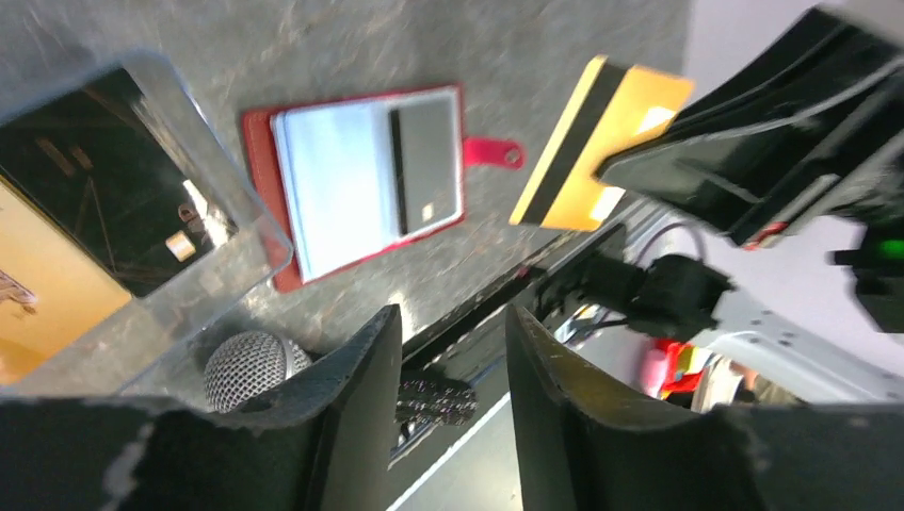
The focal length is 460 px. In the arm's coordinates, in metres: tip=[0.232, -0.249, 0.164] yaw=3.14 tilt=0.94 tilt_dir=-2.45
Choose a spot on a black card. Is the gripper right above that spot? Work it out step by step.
Black card: pixel (85, 162)
Spot straight below the gripper: (249, 228)
Offset right in the picture: about -0.065 m
Offset up in the picture: about 0.044 m
Picture right, in the arm's axes = (cos(yaw), sin(yaw)) = (cos(3.14), sin(3.14)) = (-1.000, 0.002)
Picture up, in the arm's axes = (-sin(yaw), cos(yaw)) = (-0.002, -1.000)
Move = offset right * picture right + offset up * picture up = -0.065 * (-1.000, 0.002) + 0.044 * (-0.002, -1.000) = (0.065, -0.044) m
Target = tip + move = (0.232, -0.249) + (0.065, -0.044) = (0.297, -0.293) m
Distance to move = sqrt(0.065^2 + (-0.044)^2) = 0.078 m
Lined up (within 0.02 m)? 0.078 >= 0.02, so no
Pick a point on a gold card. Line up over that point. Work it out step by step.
Gold card: pixel (626, 101)
Spot straight below the gripper: (249, 228)
Offset right in the picture: about 0.096 m
Offset up in the picture: about 0.065 m
Picture right, in the arm's axes = (cos(yaw), sin(yaw)) = (cos(3.14), sin(3.14)) = (-1.000, 0.002)
Picture up, in the arm's axes = (-sin(yaw), cos(yaw)) = (-0.002, -1.000)
Move = offset right * picture right + offset up * picture up = 0.096 * (-1.000, 0.002) + 0.065 * (-0.002, -1.000) = (-0.096, -0.065) m
Target = tip + move = (0.232, -0.249) + (-0.096, -0.065) = (0.136, -0.314) m
Distance to move = sqrt((-0.096)^2 + (-0.065)^2) = 0.116 m
Lined up to begin with (within 0.02 m)? 0.116 >= 0.02, so no
